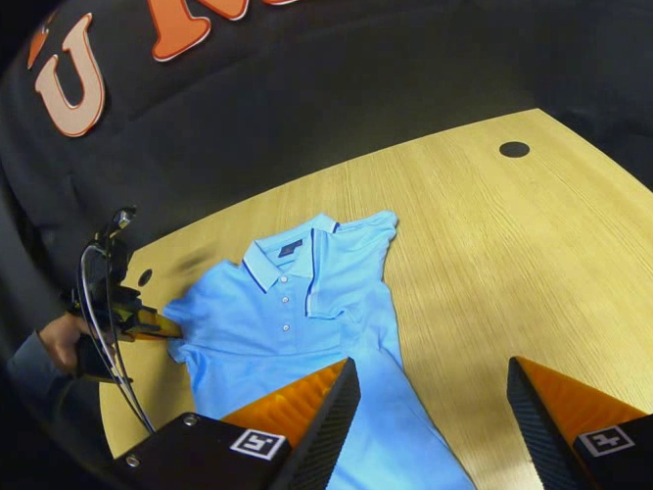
Out of the collar at column 282, row 252 and the table at column 582, row 263, the one further from the camera is the collar.
Of the spot at column 474, row 401 and the spot at column 398, row 310, the one sitting further away is the spot at column 398, row 310.
From the look of it, the shirt at column 288, row 331 is 14 inches from the camera.
